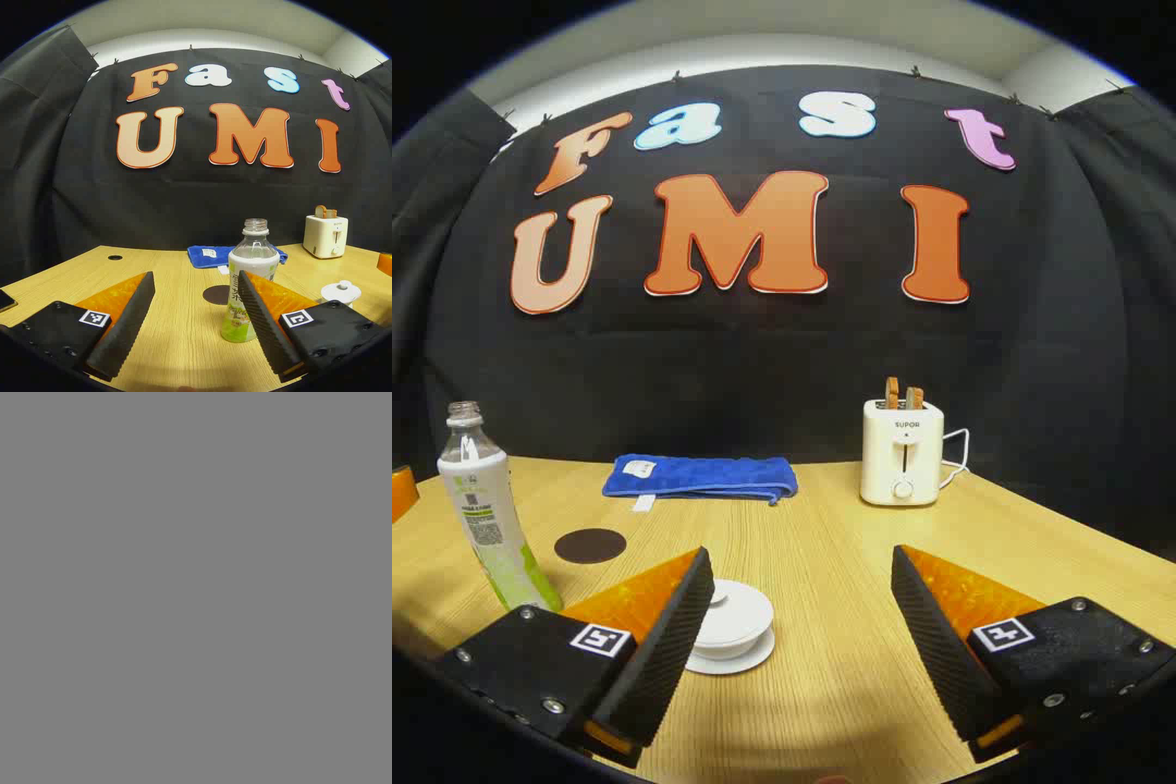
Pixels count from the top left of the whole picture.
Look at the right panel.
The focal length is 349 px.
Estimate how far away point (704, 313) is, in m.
0.638
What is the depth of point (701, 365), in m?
0.658
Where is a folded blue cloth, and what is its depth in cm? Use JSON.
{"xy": [701, 478], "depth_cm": 55.5}
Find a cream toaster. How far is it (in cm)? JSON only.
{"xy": [903, 451], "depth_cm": 47.9}
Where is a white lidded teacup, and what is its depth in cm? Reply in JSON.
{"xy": [731, 621], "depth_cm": 17.0}
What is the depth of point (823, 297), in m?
0.650
